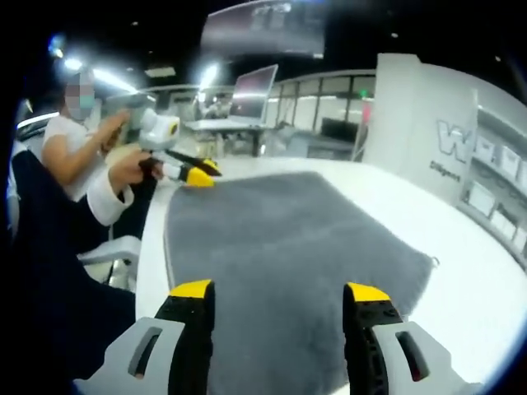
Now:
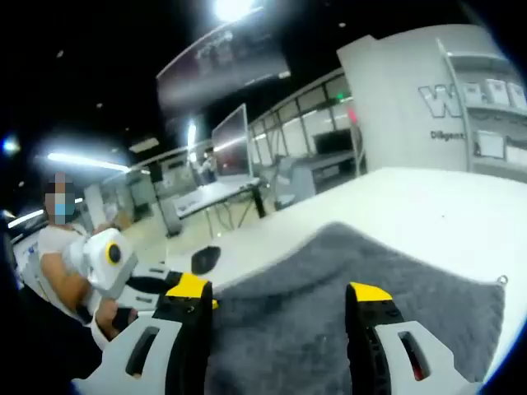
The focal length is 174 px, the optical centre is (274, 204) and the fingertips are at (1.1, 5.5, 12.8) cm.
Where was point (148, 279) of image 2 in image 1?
[178, 154]
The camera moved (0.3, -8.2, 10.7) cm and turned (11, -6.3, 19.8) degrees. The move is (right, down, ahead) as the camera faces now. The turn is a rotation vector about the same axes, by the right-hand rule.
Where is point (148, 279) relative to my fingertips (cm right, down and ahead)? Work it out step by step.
In image 1: (178, 154)
Lens distortion: too large to triangulate
Depth by eye ≈ 16.6 cm
Right of the camera ≈ -16.2 cm
Down from the camera ≈ 9.7 cm
Offset = (right, down, depth) - fingertips = (-16.2, 9.7, 16.6) - (1.1, 5.5, 12.8) = (-17.3, 4.2, 3.8) cm
Between the fingers? no
